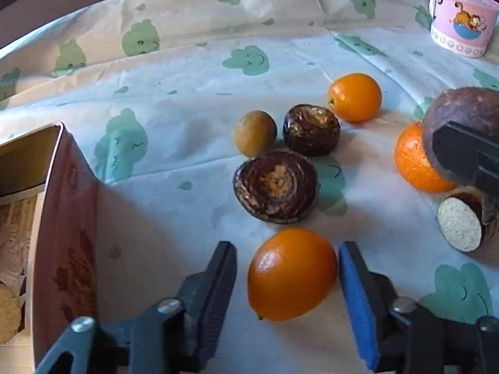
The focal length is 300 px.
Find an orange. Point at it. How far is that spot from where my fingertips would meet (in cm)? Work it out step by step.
Where the fingertips would meet: at (286, 252), depth ~ 13.1 cm
Orange: at (291, 273), depth ~ 10.0 cm
Ahead = object depth - fingertip depth = 10.0 - 13.1 = -3.1 cm
Right of the fingertips ~ 0.2 cm
Down from the fingertips ~ 0.0 cm
Straight-line distance = sqrt(ahead**2 + right**2 + down**2) = sqrt((-3.1)**2 + 0.2**2 + 0.0**2) = 3.1 cm
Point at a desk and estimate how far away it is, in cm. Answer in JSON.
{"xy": [197, 76], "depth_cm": 25.2}
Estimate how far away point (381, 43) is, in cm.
31.5
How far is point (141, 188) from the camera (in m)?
0.162
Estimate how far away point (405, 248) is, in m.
0.141
